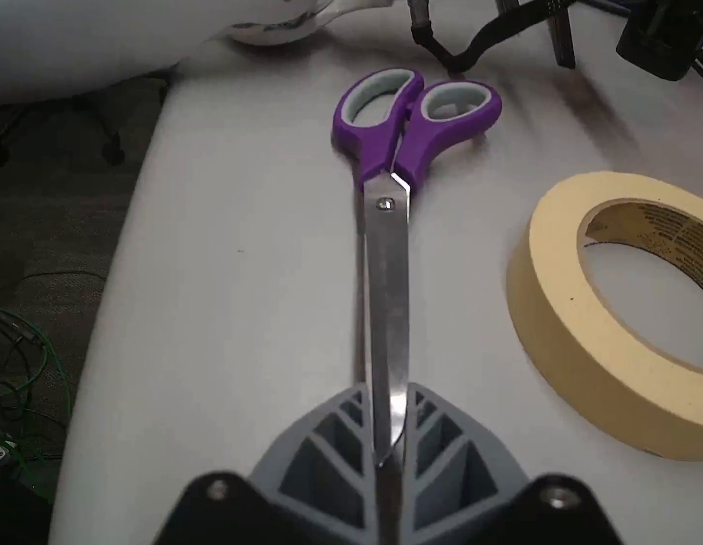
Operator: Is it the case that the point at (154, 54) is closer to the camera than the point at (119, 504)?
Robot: nope
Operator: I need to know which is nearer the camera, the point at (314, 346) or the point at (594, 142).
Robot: the point at (314, 346)
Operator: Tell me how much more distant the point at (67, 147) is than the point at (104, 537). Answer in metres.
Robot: about 1.409 meters
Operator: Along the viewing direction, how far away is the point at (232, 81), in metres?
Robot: about 0.254 meters
